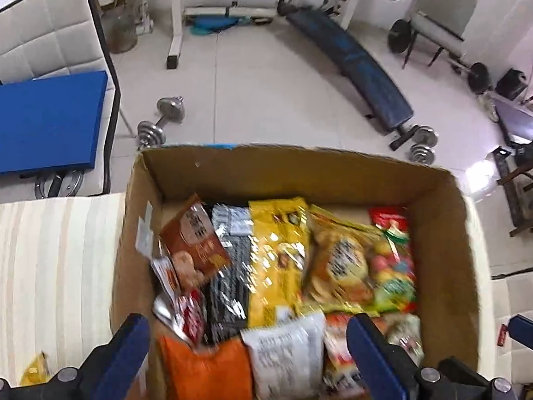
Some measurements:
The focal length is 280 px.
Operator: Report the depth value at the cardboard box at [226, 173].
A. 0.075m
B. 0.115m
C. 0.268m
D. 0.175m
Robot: C
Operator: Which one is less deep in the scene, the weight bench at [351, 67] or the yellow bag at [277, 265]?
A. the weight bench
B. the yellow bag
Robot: B
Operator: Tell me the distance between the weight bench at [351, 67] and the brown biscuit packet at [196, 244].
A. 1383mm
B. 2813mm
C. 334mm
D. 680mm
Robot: A
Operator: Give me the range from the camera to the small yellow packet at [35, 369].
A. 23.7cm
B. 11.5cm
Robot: A
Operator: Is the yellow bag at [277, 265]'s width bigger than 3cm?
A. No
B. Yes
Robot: B
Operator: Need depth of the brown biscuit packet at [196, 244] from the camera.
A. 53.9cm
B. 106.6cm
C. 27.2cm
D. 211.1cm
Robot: C
